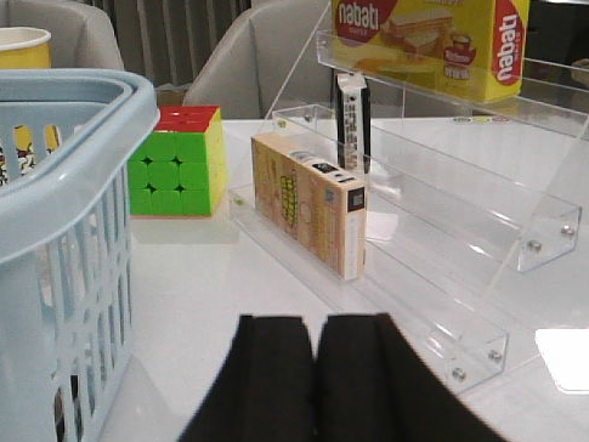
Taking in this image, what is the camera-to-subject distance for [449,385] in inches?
14.75

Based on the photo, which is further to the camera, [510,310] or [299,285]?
[299,285]

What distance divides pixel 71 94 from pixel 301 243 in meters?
0.235

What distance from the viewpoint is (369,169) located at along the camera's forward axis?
49.8cm

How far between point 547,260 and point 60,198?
0.283 m

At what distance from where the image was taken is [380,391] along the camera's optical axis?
0.298ft

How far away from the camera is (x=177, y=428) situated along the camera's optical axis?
0.361 metres

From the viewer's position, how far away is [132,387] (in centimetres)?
39.3

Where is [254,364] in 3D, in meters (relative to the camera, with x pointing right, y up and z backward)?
(-0.006, -0.022, -0.095)

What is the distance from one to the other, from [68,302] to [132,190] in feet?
1.094

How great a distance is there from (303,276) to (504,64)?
22.8 centimetres

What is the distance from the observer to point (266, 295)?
1.587 ft

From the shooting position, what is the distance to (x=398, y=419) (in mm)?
82

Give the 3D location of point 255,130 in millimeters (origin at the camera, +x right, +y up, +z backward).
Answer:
(-56, 132, -865)

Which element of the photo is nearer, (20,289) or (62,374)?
(20,289)

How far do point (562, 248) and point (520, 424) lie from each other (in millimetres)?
109

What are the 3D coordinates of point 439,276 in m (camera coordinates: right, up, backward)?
(0.121, -0.046, -0.501)

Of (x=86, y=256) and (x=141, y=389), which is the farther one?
(x=141, y=389)

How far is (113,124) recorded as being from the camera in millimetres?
277

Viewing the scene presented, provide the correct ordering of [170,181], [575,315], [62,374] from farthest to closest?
[170,181] > [575,315] > [62,374]

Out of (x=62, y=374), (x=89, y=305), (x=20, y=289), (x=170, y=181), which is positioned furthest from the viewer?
(x=170, y=181)

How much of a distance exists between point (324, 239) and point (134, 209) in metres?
0.223

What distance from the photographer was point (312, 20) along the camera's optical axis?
3.483 ft
